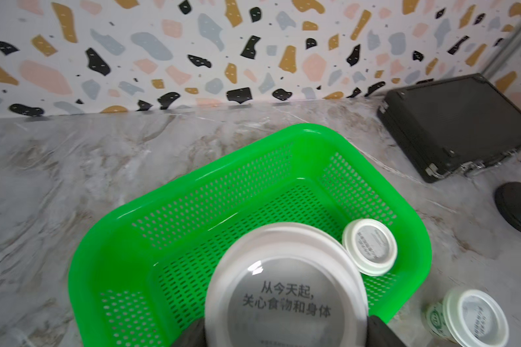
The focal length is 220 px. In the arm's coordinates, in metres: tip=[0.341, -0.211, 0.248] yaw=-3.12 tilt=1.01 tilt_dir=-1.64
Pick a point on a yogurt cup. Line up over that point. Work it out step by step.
Yogurt cup: at (285, 314)
Spot straight below the gripper: (286, 327)
Error right in the image ≈ -0.002 m
Error up in the image ≈ 0.004 m
Image right, in the arm's axes = (cos(yaw), sin(yaw)) = (cos(-3.12), sin(-3.12)) = (-1.000, -0.022)
Image up, in the arm's axes = (-sin(yaw), cos(yaw)) = (0.022, -1.000)
Move = error right * image right + error up * image up = -0.002 * (-1.000, -0.022) + 0.004 * (0.022, -1.000) = (0.002, -0.004) m
Target = tip + move = (0.341, -0.211) + (0.002, -0.004) = (0.343, -0.215) m
Distance to move = sqrt(0.002^2 + (-0.004)^2) = 0.004 m
Lined up already (within 0.02 m)? 0.004 < 0.02, so yes
